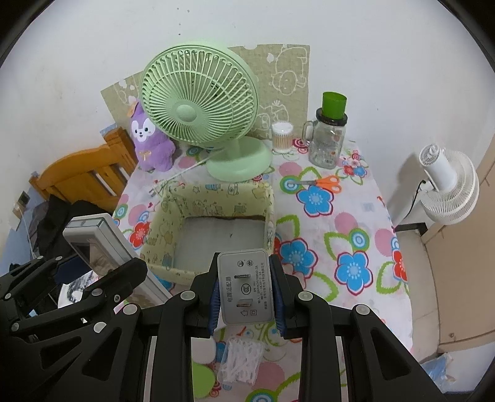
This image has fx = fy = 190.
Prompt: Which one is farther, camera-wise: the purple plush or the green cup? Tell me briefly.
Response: The purple plush is the more distant one.

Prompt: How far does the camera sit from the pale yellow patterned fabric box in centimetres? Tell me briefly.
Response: The depth is 33.4cm.

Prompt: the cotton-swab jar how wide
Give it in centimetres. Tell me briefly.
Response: About 5.5cm, judging by the image.

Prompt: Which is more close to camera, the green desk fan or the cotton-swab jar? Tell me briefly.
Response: The green desk fan is in front.

